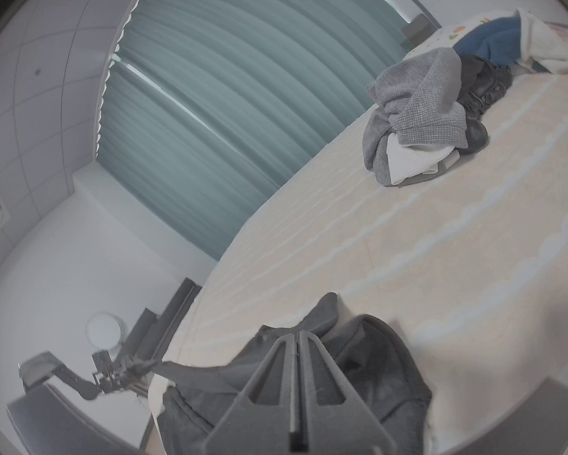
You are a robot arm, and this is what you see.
which is deeper point (329, 155) or point (152, 301)

Point (152, 301)

please estimate depth for point (318, 296)
I need it in m.

Around 0.22 m

Which is at less depth: point (298, 92) or point (136, 303)?

Point (298, 92)

I'd like to know which is nearer the camera: point (329, 332) or point (195, 309).

Point (329, 332)

How much distance lies between point (298, 92) and point (318, 296), point to point in m?

Around 1.40 m

